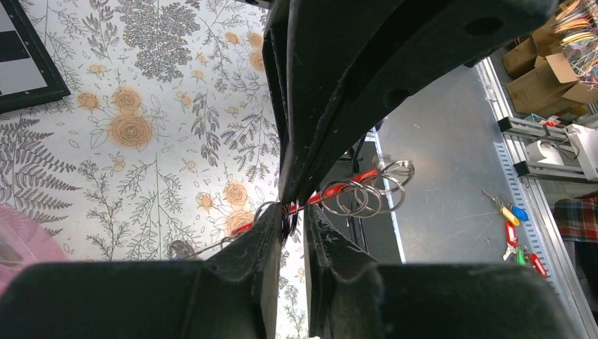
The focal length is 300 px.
> What distance is there between the small key at x=180, y=248 and point x=174, y=62?
1) 39.5 centimetres
2) 24.8 centimetres
2) 24.8 centimetres
> need distance point x=23, y=54 to point x=93, y=244
1) 10.7 centimetres
2) 21.2 centimetres
2) 21.2 centimetres
> Kindly provide the distance between point x=544, y=155 and point x=86, y=195.
1) 178.7 centimetres
2) 24.0 centimetres
3) 46.8 centimetres
4) 91.5 centimetres
4) 91.5 centimetres
> what is distance of the small key at x=180, y=248 to the camera
1) 81.6 centimetres
2) 32.9 centimetres
3) 51.8 centimetres
2) 32.9 centimetres
> How much distance separates the camera from point x=206, y=180?
1) 19.8 centimetres
2) 10.6 centimetres
3) 5.7 centimetres
4) 36.8 centimetres
4) 36.8 centimetres
